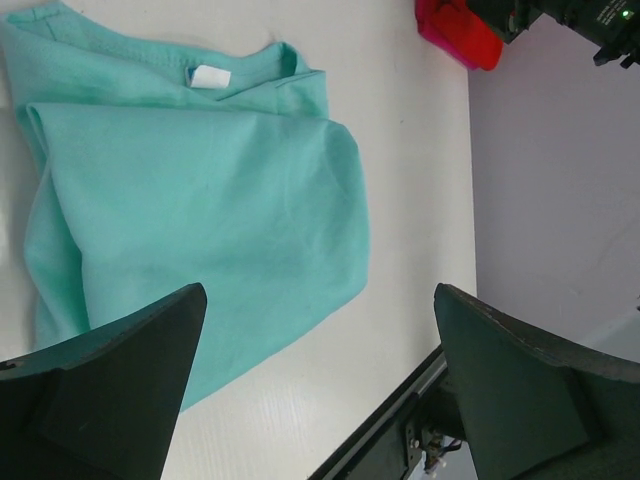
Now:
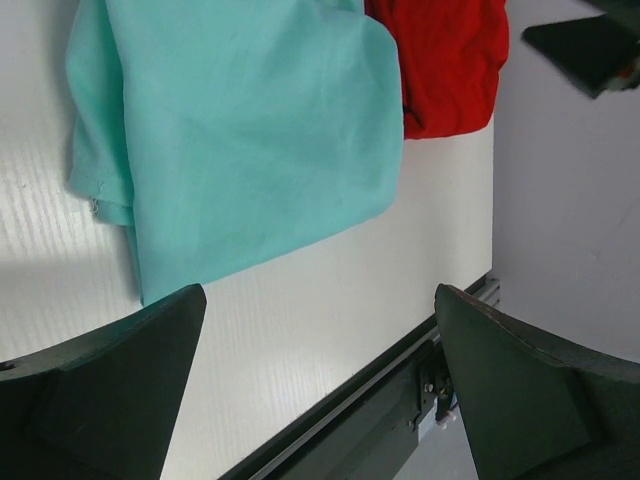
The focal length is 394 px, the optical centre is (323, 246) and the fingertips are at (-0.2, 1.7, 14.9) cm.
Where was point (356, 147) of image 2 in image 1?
[323, 249]
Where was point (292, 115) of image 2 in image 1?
[256, 234]
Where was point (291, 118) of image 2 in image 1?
[255, 237]
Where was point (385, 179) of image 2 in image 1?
[354, 271]
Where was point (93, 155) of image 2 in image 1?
[55, 329]
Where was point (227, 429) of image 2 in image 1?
out of view
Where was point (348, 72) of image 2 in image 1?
[311, 179]
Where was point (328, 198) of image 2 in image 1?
[296, 305]
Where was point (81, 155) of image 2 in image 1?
[43, 331]
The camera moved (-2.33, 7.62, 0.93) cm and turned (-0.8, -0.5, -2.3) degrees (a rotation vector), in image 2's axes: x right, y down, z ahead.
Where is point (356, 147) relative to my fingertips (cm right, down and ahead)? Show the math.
Match in image 1: (323, 249)
Lens distortion: small
Corrected for the turn = (323, 249) rotated by (0.8, 0.5, 2.3) degrees = (326, 244)
Disparity in y = 244 - 147 = 97 px
Pixels from centre = 244 - 246 = -2 px
Depth = (focal length * move down - pixels from centre * move ahead) / disparity = (394 * 7.62 - (-2) * 0.93) / 97 = (3002.28 - (-1.86)) / 97 = 3004.14 / 97 = 31.0 cm
Right of the camera = (x - centre x) * depth / focal length = (356 - 323) * 31.0 / 394 = 2.6 cm
Down from the camera = (y - centre y) * depth / focal length = (147 - 246) * 31.0 / 394 = -7.8 cm
From the fingertips = (right, down, depth) - fingertips = (2.6, -7.8, 31.0) - (-0.2, 1.7, 14.9) = (2.8, -9.5, 16.1) cm
Between the fingers? no
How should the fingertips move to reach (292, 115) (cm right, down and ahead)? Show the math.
Match in image 1: (256, 234)
Lens distortion: small
Corrected for the turn = (256, 234) rotated by (0.8, 0.5, 2.3) degrees = (260, 226)
Disparity in y = 226 - 115 = 111 px
Pixels from centre = 226 - 246 = -20 px
Depth = (focal length * move down - pixels from centre * move ahead) / disparity = (394 * 7.62 - (-20) * 0.93) / 111 = (3002.28 - (-18.6)) / 111 = 3020.88 / 111 = 27.2 cm
Right of the camera = (x - centre x) * depth / focal length = (292 - 323) * 27.2 / 394 = -2.1 cm
Down from the camera = (y - centre y) * depth / focal length = (115 - 246) * 27.2 / 394 = -9.0 cm
From the fingertips = (right, down, depth) - fingertips = (-2.1, -9.0, 27.2) - (-0.2, 1.7, 14.9) = (-1.9, -10.7, 12.3) cm
Between the fingers? no
